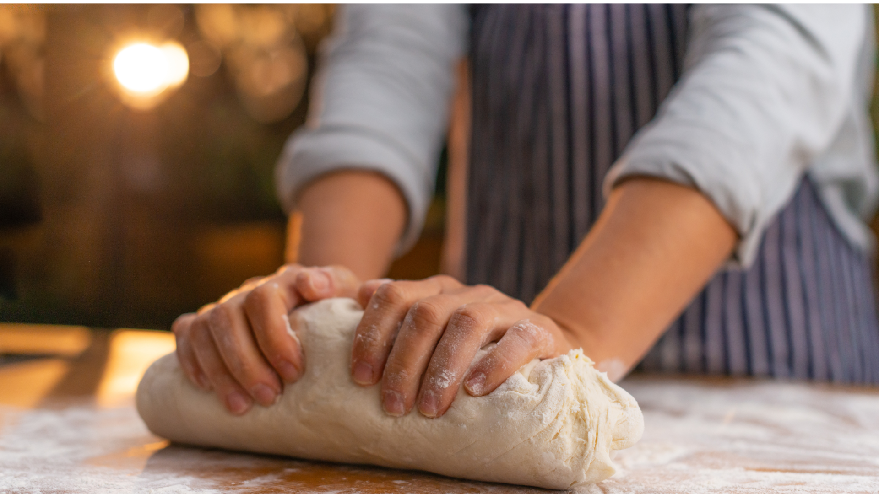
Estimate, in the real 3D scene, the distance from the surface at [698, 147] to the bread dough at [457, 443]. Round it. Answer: 30cm
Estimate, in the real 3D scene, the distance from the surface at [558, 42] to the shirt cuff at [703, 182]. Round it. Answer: 35cm
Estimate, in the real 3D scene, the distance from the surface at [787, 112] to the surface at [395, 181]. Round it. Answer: 38cm
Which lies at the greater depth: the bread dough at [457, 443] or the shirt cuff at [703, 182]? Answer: the shirt cuff
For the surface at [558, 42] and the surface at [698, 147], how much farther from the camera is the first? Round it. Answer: 28cm
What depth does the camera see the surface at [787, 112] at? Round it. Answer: 66cm
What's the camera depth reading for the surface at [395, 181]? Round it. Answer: 83cm
